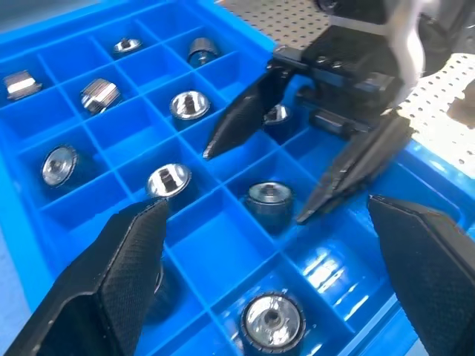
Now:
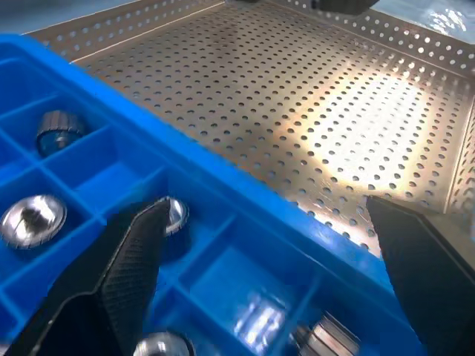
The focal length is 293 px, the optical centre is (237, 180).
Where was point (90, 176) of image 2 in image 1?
[219, 88]
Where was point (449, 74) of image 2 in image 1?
out of view
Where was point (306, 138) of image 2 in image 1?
hidden
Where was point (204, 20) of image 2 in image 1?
out of view
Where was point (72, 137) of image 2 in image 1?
[210, 57]
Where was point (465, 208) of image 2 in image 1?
out of view
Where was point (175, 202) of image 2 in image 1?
[282, 106]
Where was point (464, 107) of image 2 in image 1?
out of view
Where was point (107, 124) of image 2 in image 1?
[238, 49]
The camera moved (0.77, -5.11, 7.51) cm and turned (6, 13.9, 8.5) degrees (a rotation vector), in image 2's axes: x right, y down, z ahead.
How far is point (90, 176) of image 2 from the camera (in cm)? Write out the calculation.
In image 1: (219, 88)
Lens distortion: small
With the camera's turn undone = (219, 88) rotated by (-6, -13.9, -8.5) degrees = (135, 126)
Disparity in y = 126 − 176 = -50 px
Pixels from centre = 126 − 180 = -54 px
Depth = (focal length × move down − pixels from centre × move ahead) / disparity = (293 × (-5.11) − (-54) × 7.51) / (-50) = (-1497.23 − (-405.54)) / (-50) = -1091.69 / (-50) = 21.8 cm
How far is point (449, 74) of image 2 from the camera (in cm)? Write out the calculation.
In image 1: out of view, so can't triangulate
Depth by eye ≈ 40.7 cm
